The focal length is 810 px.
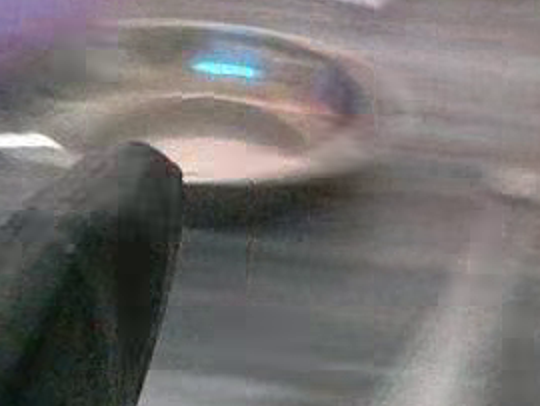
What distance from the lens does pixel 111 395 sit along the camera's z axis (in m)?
0.082

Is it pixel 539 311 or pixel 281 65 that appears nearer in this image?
pixel 539 311

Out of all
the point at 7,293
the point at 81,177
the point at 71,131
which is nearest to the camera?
the point at 7,293

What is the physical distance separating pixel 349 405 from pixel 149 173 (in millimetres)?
111

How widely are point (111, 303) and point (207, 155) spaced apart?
0.619 ft

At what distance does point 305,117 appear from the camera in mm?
285

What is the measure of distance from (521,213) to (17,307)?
8.45 inches

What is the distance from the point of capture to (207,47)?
30.9 centimetres

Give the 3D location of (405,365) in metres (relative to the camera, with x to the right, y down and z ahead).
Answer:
(0.033, 0.039, 0.198)

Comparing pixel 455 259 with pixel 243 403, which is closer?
pixel 243 403

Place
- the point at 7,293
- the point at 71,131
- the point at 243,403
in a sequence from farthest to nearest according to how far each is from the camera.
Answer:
the point at 71,131, the point at 243,403, the point at 7,293

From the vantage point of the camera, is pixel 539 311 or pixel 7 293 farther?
pixel 539 311

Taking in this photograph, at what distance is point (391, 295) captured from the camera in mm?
221

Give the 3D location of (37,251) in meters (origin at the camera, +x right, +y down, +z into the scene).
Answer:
(-0.020, 0.004, 0.072)

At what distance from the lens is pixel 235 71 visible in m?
0.302

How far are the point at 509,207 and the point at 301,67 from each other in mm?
96

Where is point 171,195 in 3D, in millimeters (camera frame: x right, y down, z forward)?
(-12, -1, 99)

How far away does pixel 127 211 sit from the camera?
0.084 metres

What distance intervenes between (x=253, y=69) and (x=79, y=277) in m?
0.237

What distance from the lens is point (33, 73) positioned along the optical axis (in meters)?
0.300

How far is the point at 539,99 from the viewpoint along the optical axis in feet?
1.095

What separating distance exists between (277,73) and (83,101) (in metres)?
0.070

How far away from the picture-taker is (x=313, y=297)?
0.720 feet
